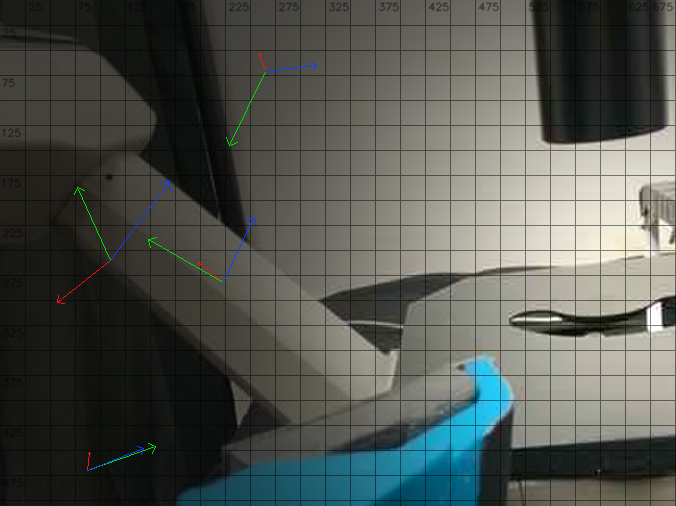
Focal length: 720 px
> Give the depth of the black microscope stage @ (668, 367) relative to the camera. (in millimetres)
247 mm
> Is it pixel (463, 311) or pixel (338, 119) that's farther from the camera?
pixel (338, 119)
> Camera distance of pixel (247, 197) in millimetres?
1136 mm
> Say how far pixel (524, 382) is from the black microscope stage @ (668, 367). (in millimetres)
51 mm
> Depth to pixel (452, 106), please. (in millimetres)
1030 mm
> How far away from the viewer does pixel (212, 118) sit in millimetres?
1099 mm
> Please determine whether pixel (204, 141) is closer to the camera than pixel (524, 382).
no
